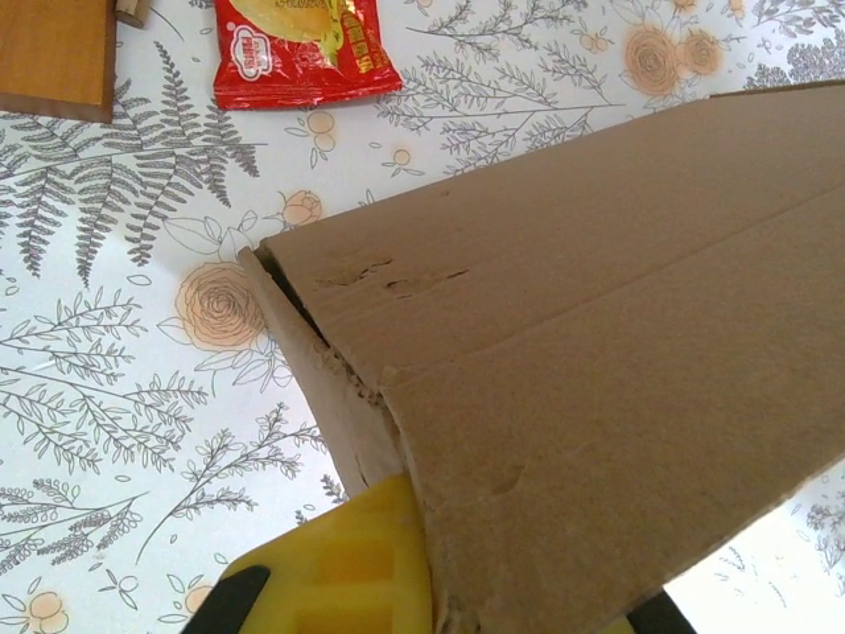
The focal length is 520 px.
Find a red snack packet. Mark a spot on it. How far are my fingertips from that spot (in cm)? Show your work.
Where the fingertips would meet: at (436, 506), depth: about 9.4 cm
Red snack packet: at (292, 53), depth: about 23.3 cm
Ahead = object depth - fingertip depth = 23.3 - 9.4 = 13.9 cm
Right of the fingertips: about -6.3 cm
Down from the fingertips: about -15.5 cm
Distance = sqrt(ahead^2 + right^2 + down^2) = sqrt(13.9^2 + (-6.3)^2 + (-15.5)^2) = 21.8 cm
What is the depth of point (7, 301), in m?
0.205
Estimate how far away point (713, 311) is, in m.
0.120
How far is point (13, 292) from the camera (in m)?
0.206
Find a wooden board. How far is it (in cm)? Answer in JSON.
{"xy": [57, 42], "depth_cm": 20.0}
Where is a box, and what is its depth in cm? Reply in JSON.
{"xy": [585, 333], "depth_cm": 11.8}
